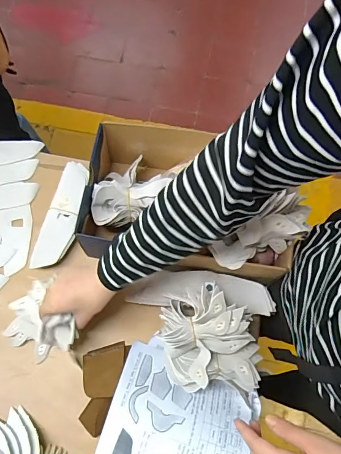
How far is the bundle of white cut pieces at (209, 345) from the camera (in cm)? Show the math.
Edges: (205, 283), (205, 388)
Actual span ≈ 16.1 cm
Apparent span = 388 − 283 = 105 px
Focal length ≈ 370 px
Distance from the camera = focal length × actual span ÷ apparent span = 370 × 16.1 ÷ 105 = 56.7 cm
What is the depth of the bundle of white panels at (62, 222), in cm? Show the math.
Edges: (81, 163), (42, 268)
Actual span ≈ 20.6 cm
Apparent span = √((81 − 42)² + (268 − 163)²) = 112 px
Distance from the camera = focal length × actual span ÷ apparent span = 370 × 20.6 ÷ 112 = 68.1 cm
